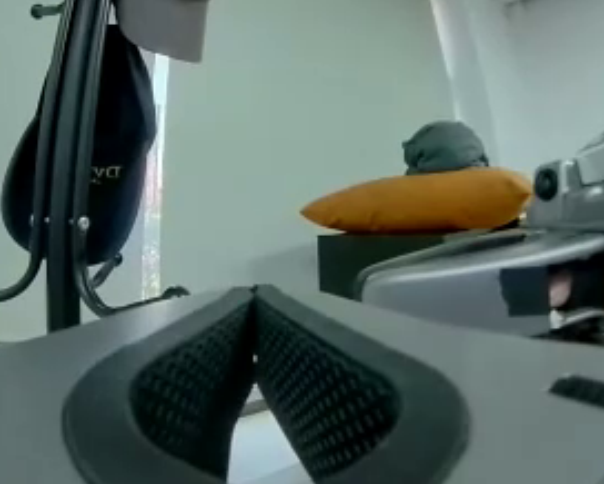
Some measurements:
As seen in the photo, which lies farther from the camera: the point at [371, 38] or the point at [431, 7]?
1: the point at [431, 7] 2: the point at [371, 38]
1
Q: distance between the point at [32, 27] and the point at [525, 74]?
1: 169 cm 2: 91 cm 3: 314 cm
3
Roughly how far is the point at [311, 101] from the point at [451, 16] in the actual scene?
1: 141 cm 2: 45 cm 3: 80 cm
1
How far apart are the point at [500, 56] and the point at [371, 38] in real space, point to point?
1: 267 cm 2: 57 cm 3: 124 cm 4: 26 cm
3
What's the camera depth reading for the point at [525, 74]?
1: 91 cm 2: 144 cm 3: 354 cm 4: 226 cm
4
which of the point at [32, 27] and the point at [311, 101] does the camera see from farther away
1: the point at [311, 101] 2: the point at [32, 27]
1
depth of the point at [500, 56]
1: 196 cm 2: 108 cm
1
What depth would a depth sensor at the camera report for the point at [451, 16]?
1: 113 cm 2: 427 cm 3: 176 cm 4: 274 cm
3
